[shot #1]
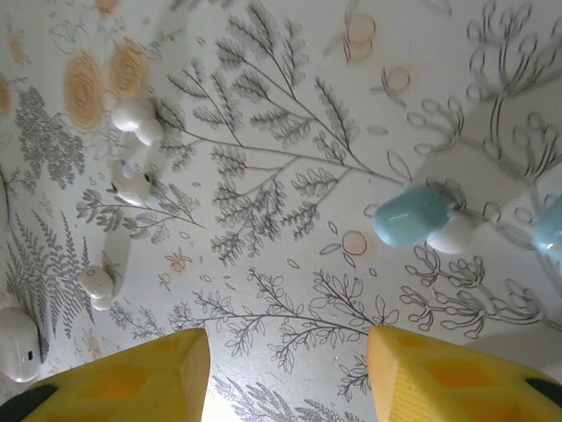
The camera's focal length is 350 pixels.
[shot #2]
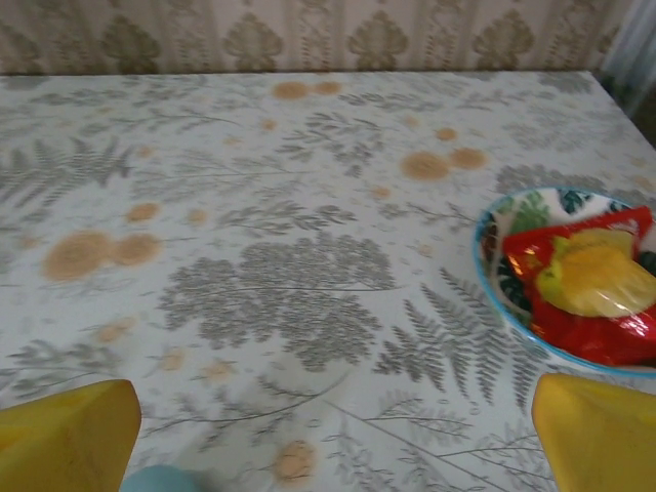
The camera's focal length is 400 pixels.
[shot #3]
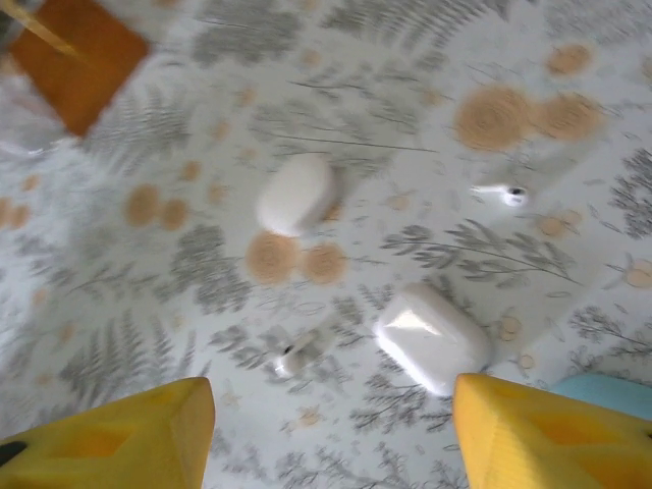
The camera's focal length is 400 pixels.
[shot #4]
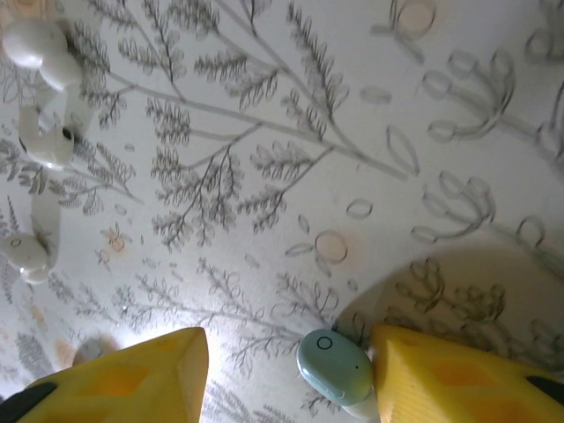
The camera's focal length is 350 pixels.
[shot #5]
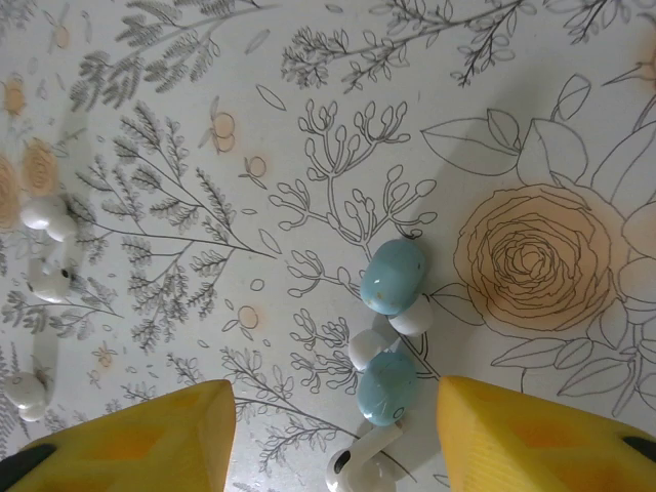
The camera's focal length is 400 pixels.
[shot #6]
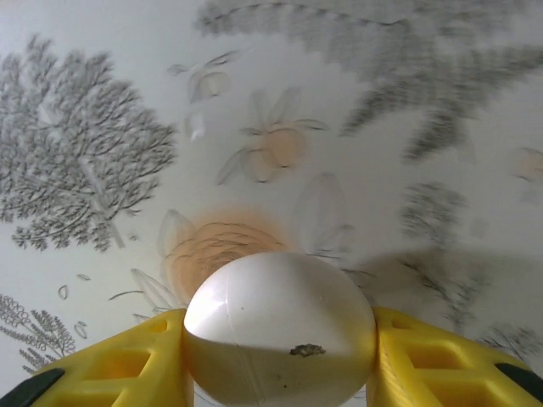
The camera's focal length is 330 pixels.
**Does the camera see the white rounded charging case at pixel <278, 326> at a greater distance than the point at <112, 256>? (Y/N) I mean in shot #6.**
N

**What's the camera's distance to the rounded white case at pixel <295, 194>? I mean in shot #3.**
The camera is 263 mm from the rounded white case at pixel <295, 194>.

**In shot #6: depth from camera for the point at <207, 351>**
I'd estimate 78 mm.

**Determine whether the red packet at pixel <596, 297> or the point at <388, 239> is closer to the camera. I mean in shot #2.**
I'd say the red packet at pixel <596, 297>.

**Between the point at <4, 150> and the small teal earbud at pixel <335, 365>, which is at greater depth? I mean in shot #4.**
Probably the point at <4, 150>.

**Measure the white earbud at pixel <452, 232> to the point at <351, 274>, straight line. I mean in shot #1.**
Somewhere around 38 mm.

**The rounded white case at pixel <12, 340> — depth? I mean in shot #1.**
The depth is 278 mm.

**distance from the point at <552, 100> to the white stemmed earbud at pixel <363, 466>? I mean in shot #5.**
117 mm

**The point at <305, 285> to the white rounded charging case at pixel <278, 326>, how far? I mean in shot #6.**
~11 mm

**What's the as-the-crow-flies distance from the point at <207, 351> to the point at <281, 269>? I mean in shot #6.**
About 26 mm apart.

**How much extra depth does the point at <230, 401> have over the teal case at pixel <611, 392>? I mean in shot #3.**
My estimate is 99 mm.

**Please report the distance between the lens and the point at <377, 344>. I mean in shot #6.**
Roughly 85 mm from the viewpoint.

